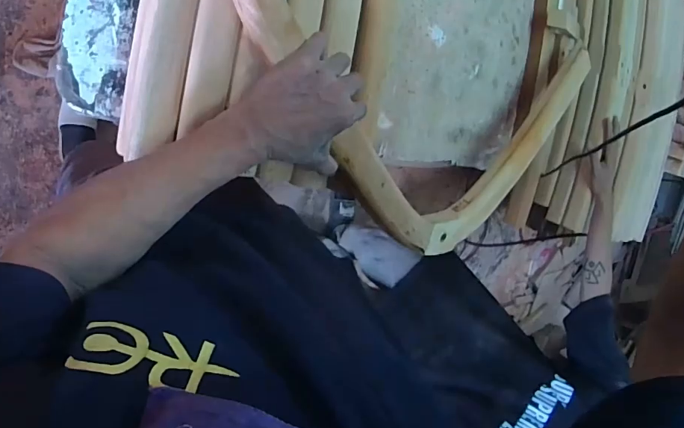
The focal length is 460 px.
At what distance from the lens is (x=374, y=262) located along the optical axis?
4.281ft

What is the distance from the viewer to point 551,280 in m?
2.659

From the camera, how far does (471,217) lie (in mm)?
650

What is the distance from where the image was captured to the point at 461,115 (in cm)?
75.2

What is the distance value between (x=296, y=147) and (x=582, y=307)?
32.58 inches

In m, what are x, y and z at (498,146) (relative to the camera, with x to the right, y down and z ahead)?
(0.305, -0.112, 0.840)

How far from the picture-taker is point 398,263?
1.247 m

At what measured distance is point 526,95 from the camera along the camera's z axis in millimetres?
815

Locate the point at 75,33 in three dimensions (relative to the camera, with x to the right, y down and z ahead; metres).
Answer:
(-0.280, -0.189, 0.402)

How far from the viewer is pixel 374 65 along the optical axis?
0.514m

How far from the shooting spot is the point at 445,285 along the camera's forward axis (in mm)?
1101

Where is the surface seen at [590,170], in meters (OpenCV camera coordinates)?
(0.529, -0.058, 0.863)

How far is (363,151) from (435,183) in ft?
5.048

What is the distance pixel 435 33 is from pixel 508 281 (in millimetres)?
2142

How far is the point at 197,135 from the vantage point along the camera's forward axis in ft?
1.220
